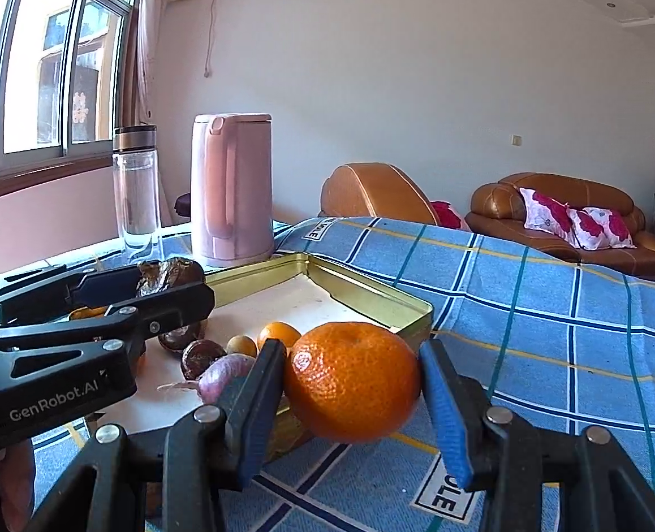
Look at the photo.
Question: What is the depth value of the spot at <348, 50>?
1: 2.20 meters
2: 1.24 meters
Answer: 1: 2.20 meters

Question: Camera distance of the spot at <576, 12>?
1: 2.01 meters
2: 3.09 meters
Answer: 1: 2.01 meters

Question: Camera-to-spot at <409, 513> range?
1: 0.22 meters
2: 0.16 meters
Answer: 2: 0.16 meters

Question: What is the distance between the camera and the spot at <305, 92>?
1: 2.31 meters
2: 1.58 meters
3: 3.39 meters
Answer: 1: 2.31 meters

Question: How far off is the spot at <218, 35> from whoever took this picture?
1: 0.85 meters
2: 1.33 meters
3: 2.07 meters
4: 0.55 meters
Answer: 3: 2.07 meters

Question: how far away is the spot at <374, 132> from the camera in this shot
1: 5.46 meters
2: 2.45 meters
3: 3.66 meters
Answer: 2: 2.45 meters

